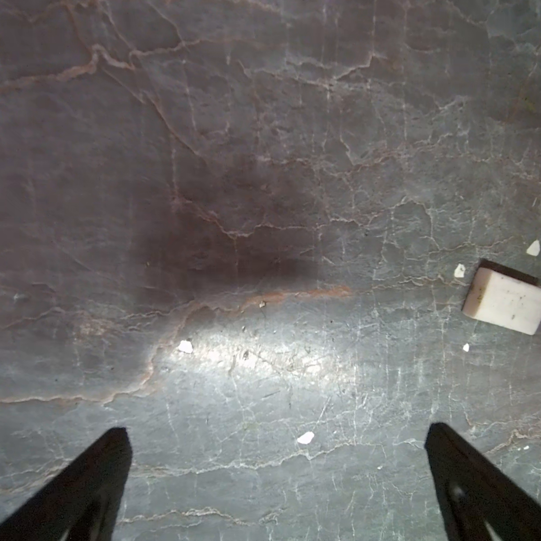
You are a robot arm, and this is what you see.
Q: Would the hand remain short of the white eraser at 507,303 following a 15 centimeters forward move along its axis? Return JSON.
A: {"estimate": false}
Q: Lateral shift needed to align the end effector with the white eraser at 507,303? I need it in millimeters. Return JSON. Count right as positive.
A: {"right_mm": 121}
